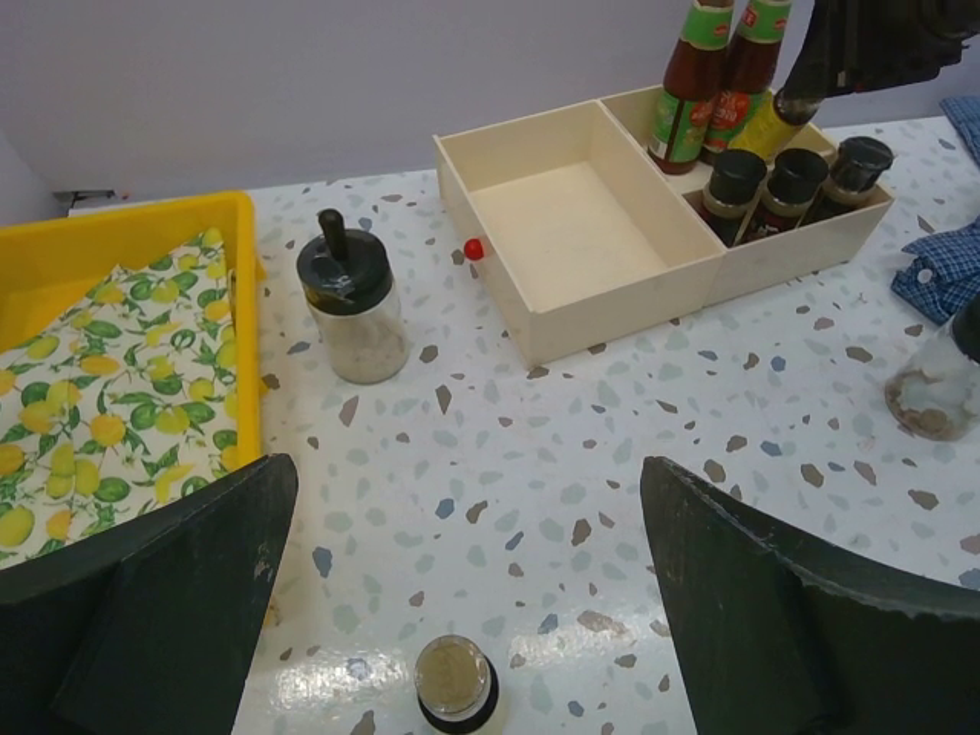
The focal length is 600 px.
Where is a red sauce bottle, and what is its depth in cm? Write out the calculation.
Position in the image: (692, 80)
Endpoints: (664, 76), (717, 91)
Apparent span = sqrt((717 - 664)^2 + (91 - 76)^2) = 55 px
Actual span: about 5.1 cm
Depth = focal length * actual span / apparent span = 600 * 5.1 / 55 = 55.6 cm
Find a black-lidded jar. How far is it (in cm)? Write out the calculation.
Position in the image: (740, 172)
Endpoints: (712, 227), (747, 151)
Apparent span = sqrt((747 - 712)^2 + (227 - 151)^2) = 84 px
Actual span: about 6.3 cm
Depth = focal length * actual span / apparent span = 600 * 6.3 / 84 = 45.0 cm
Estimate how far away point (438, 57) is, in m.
0.572
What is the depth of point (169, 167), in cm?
62.1
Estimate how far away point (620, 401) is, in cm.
47.0
